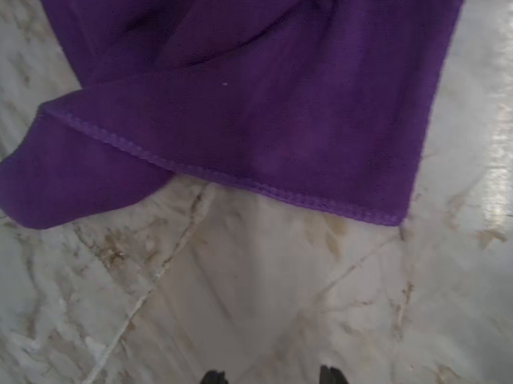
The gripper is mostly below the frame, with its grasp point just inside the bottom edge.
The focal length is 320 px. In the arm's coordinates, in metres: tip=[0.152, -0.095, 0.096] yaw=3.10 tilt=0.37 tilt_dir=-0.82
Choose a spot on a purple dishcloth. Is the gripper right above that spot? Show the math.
Purple dishcloth: pixel (254, 27)
Going straight down, the gripper lands at: (319, 262)
Offset right in the image ≈ -0.031 m
Offset up in the image ≈ 0.110 m
Image right, in the arm's axes = (cos(yaw), sin(yaw)) = (cos(3.10), sin(3.10)) = (-0.999, 0.042)
Image up, in the arm's axes = (-sin(yaw), cos(yaw)) = (-0.042, -0.999)
Move = offset right · image right + offset up · image up = -0.031 · (-0.999, 0.042) + 0.110 · (-0.042, -0.999) = (0.026, -0.111) m
New position = tip + move = (0.152, -0.095) + (0.026, -0.111) = (0.178, -0.206) m
Length of the move = √(0.026² + (-0.111)²) = 0.114 m
Lined up (within 0.02 m)? 0.114 ≥ 0.02, so no
